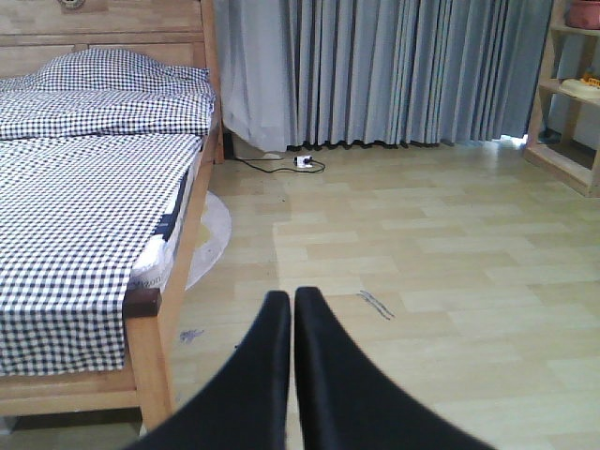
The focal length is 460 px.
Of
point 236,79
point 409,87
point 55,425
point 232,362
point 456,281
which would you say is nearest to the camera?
point 232,362

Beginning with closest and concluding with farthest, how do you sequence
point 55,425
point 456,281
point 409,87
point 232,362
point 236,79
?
1. point 232,362
2. point 55,425
3. point 456,281
4. point 236,79
5. point 409,87

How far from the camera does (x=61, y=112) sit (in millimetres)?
1881

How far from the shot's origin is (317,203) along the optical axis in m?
2.438

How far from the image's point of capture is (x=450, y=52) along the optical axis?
301.7cm

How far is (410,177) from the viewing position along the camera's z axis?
2.756 m

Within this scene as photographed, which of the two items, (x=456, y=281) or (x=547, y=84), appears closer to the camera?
(x=456, y=281)

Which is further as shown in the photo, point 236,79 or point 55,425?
point 236,79

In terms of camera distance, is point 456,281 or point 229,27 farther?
point 229,27

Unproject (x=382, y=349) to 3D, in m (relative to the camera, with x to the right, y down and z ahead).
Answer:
(0.292, 0.450, 1.462)

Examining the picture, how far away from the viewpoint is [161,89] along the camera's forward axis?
247.2 cm

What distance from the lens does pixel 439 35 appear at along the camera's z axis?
2968 mm

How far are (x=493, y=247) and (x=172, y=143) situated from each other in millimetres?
1409

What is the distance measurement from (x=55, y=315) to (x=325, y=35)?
2440mm

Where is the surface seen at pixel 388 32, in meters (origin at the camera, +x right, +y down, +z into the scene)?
(0.623, -1.090, 2.949)

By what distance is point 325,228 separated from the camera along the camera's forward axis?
86.30 inches

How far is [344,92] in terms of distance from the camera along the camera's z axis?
309.0cm

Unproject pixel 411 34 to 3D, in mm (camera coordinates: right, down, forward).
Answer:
(766, -1080, 2955)

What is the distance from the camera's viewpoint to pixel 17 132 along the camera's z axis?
5.928ft

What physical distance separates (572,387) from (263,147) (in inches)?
83.23

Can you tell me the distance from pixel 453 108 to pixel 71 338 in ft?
9.413

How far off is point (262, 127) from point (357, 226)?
3.503ft

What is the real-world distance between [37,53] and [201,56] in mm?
892
